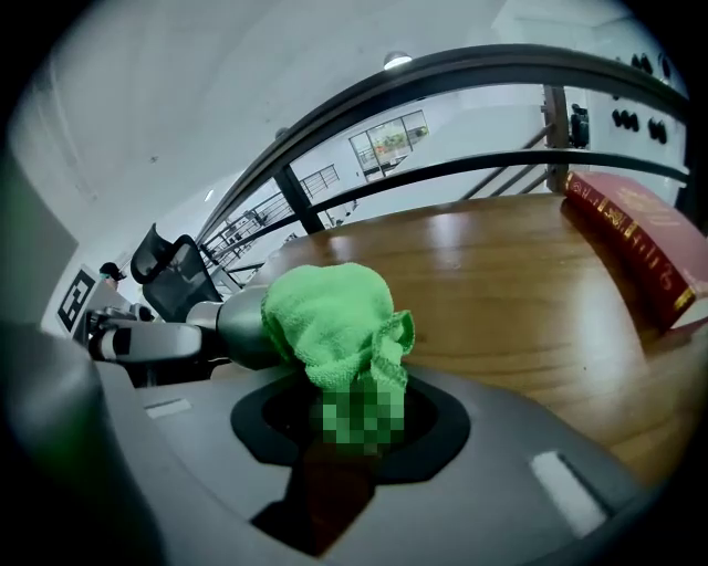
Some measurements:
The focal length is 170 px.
Between pixel (329,310) and pixel (229,175), which is at greater depth? pixel (229,175)
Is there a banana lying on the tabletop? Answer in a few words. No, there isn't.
So which is further, pixel (362,367) or pixel (434,324)? pixel (434,324)
Could you estimate how far pixel (387,315) is from the camera (meters)? No need to be exact. Digits only. 0.10
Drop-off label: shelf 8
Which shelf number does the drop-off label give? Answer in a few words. Shelf 8
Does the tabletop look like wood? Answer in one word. Yes
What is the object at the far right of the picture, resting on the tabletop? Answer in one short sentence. It is a thick red book.
In this photo, does the bunched green cloth at pixel (329,322) lie less than 0.14 m from the point the shot was taken from? yes
